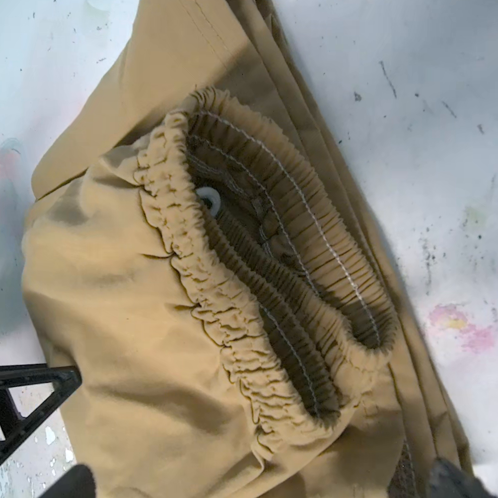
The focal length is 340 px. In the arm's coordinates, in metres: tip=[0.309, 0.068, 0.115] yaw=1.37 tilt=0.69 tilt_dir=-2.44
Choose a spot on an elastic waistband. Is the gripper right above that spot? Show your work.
Elastic waistband: pixel (234, 335)
Going straight down, the gripper lands at: (332, 395)
Gap right in the image ≈ -0.032 m
Gap up in the image ≈ 0.026 m
Image right, in the arm's axes = (cos(yaw), sin(yaw)) = (cos(1.37), sin(1.37)) = (0.199, 0.980)
Image up, in the arm's axes = (-sin(yaw), cos(yaw)) = (-0.980, 0.199)
Move = gap right · image right + gap up · image up = -0.032 · (0.199, 0.980) + 0.026 · (-0.980, 0.199) = (-0.032, -0.026) m
Target = tip + move = (0.309, 0.068) + (-0.032, -0.026) = (0.277, 0.042) m
Distance to move = √((-0.032)² + (-0.026)²) = 0.041 m
Lined up (within 0.02 m)? 0.041 ≥ 0.02, so no
